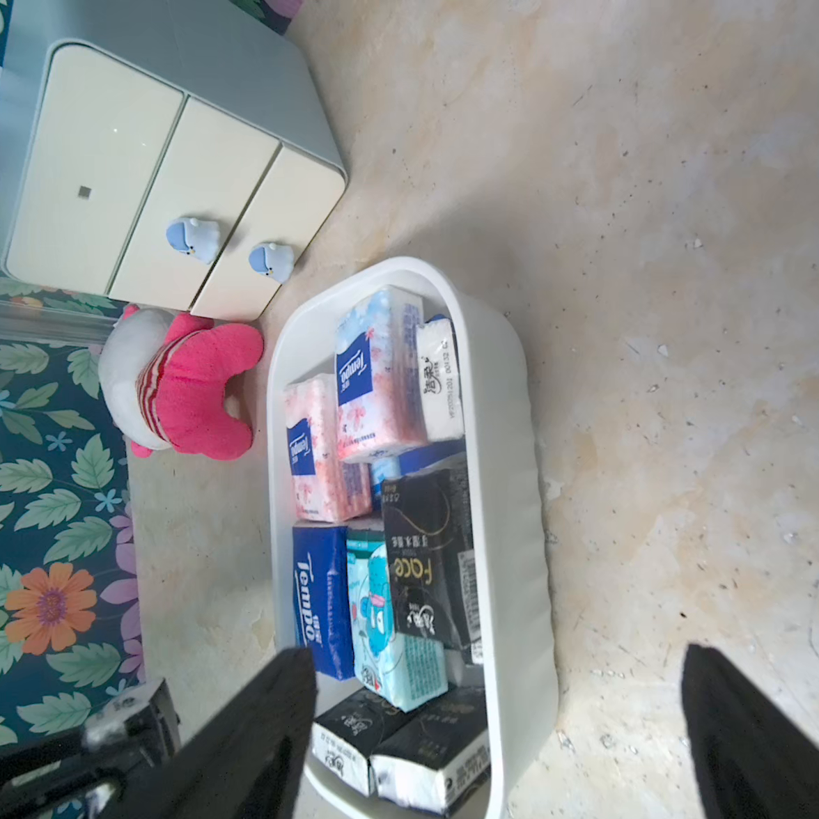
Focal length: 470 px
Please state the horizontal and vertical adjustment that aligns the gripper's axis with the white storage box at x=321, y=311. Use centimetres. Correction is 8.9 cm to the left and 1.7 cm up.
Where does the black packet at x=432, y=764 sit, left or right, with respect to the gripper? Left!
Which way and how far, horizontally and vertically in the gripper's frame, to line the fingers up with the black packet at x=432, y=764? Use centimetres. The in-plane displacement from the gripper axis to the black packet at x=432, y=764 amounts to 1.9 cm to the left and 11.6 cm down.
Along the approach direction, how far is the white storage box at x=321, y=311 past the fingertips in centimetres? Close to 19.1 cm.
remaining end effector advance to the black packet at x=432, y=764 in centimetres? Still 4.6 cm.
